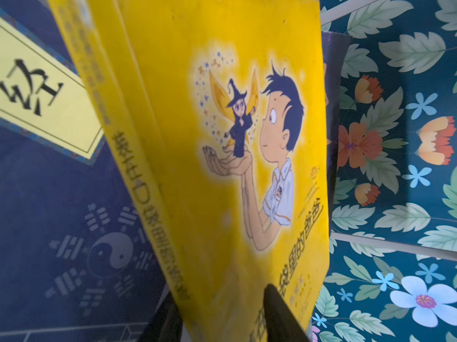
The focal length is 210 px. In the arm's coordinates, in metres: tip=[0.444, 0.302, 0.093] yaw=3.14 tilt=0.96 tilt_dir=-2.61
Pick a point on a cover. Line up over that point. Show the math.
Cover: at (246, 294)
Spot straight below the gripper: (219, 295)
Offset right in the image: about 0.010 m
Offset up in the image: about -0.002 m
Image right, in the arm's axes = (cos(yaw), sin(yaw)) = (cos(3.14), sin(3.14)) = (-1.000, 0.002)
Image up, in the arm's axes = (-sin(yaw), cos(yaw)) = (-0.002, -1.000)
Move = offset right * image right + offset up * image up = 0.010 * (-1.000, 0.002) + (-0.002) * (-0.002, -1.000) = (-0.010, 0.002) m
Target = tip + move = (0.444, 0.302) + (-0.010, 0.002) = (0.434, 0.304) m
Distance to move = sqrt((-0.010)^2 + 0.002^2) = 0.010 m
Already lined up (within 0.02 m)? 0.010 < 0.02, so yes
